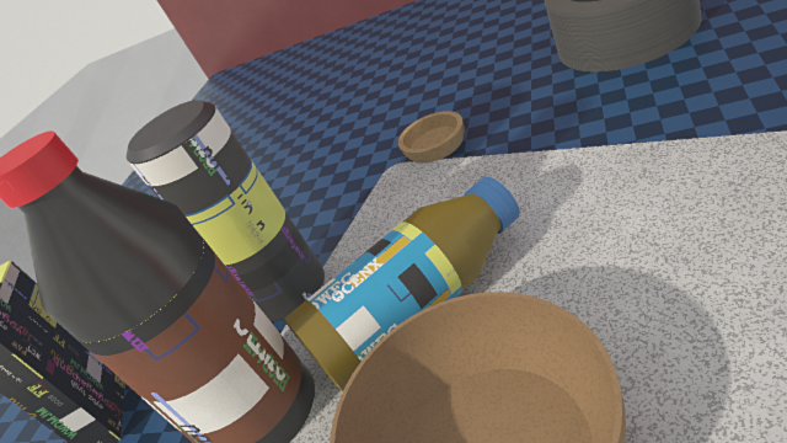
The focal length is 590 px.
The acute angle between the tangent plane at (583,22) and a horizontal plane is 90°.
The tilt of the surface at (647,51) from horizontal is 90°.
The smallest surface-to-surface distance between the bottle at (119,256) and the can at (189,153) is 2.7 cm.
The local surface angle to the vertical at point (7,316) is 0°.
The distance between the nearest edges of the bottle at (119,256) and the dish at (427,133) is 17.4 cm.
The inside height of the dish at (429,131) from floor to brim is 1.0 cm.
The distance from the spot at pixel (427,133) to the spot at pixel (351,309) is 21.9 cm.
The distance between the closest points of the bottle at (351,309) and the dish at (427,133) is 9.0 cm.
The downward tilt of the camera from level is 34°.
